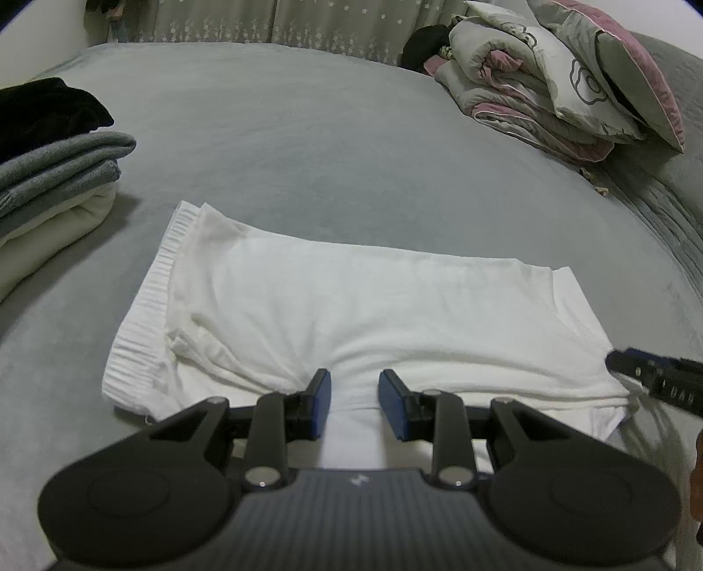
In this image, is pixel (164, 402) over 0.29 metres away from the camera? Return JSON.
Answer:
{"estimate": false}
checking depth order, pixel (578, 178) or pixel (306, 224) nearer the camera? Return JSON.
Answer:
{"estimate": "pixel (306, 224)"}
What is the Euclidean distance between pixel (327, 70) and pixel (180, 74)? (in m) Return JSON.
Answer:
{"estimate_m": 0.374}
How much more distant than pixel (101, 247) is pixel (411, 202)? (in m) Return JSON.
Answer:
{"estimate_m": 0.128}
